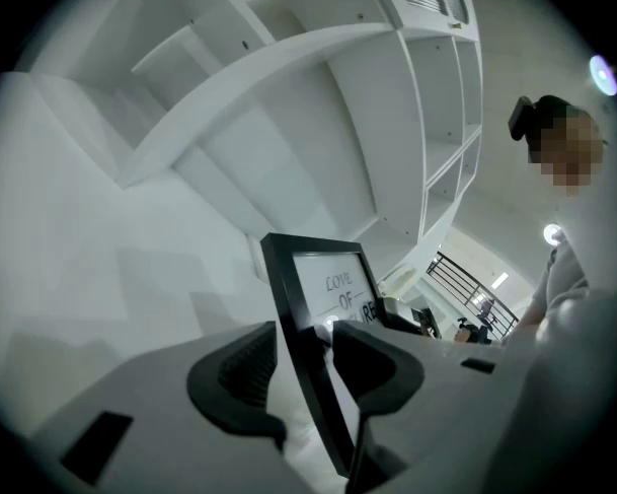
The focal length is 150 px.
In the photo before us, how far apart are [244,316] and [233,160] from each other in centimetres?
39.1

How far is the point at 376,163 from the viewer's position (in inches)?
19.45

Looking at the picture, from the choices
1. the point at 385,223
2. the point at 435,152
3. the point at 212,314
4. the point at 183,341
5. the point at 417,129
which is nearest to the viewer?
the point at 183,341

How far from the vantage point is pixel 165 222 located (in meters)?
0.16

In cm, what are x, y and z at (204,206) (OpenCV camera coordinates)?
(-24.3, -9.6, 31.2)

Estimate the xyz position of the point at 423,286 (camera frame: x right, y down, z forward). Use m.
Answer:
(3.060, 1.037, 3.444)

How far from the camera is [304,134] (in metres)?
0.41

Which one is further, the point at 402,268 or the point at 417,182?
the point at 402,268

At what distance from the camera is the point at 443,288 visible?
3180 mm

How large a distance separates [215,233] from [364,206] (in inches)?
24.95

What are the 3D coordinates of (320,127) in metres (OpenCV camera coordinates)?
(0.039, -0.379, 0.415)

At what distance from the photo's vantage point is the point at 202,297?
0.15m

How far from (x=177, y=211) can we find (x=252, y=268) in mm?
192

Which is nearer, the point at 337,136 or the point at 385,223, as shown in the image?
the point at 337,136

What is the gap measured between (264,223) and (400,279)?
173.9 centimetres

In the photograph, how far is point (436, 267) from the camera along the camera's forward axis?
12.093ft

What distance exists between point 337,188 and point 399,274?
48.16 inches

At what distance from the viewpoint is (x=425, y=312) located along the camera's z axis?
7.29 inches

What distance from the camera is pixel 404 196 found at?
0.48m

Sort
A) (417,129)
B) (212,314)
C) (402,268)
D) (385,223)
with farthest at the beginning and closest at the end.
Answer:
(402,268)
(385,223)
(417,129)
(212,314)

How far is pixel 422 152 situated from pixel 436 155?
237 mm

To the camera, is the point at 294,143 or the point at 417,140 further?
the point at 294,143

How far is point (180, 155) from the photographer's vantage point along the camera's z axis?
0.26 meters
